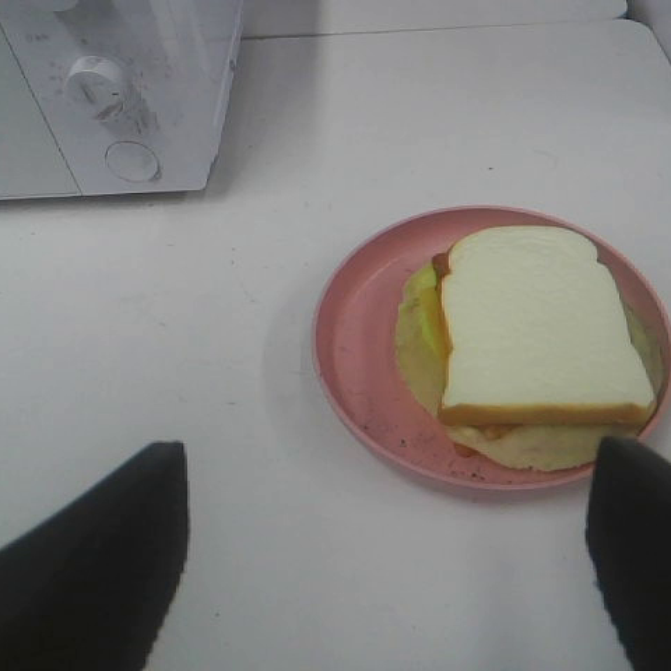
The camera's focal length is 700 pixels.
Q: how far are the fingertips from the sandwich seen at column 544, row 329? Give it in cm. The fingertips are 28.1 cm from the sandwich seen at column 544, row 329.
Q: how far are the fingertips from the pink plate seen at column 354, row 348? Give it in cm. The fingertips are 31.8 cm from the pink plate seen at column 354, row 348.
